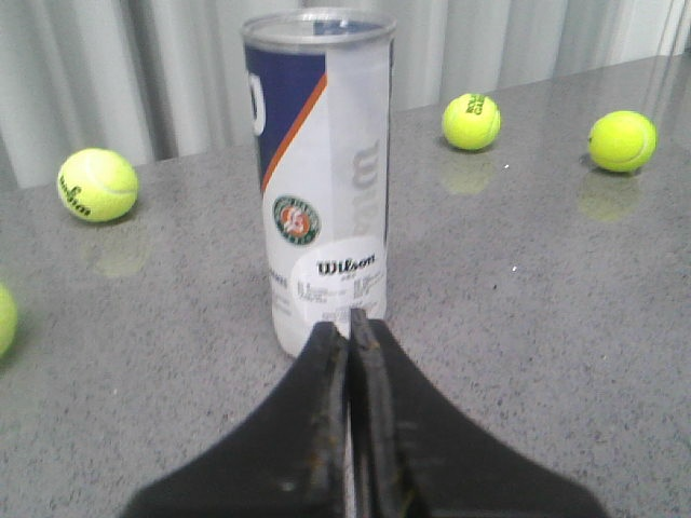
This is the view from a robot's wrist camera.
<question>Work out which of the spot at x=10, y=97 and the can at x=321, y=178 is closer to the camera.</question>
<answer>Pretty sure it's the can at x=321, y=178.</answer>
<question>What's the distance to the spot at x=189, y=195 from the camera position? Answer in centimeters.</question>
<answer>Depth: 55.9 centimeters.</answer>
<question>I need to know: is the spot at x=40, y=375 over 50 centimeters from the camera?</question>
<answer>No.</answer>
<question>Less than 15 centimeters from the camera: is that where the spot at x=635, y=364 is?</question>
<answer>No.</answer>
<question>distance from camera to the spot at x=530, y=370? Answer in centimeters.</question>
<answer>It's 33.2 centimeters away.</answer>
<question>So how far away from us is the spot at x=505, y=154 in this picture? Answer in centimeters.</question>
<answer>Roughly 61.6 centimeters.</answer>
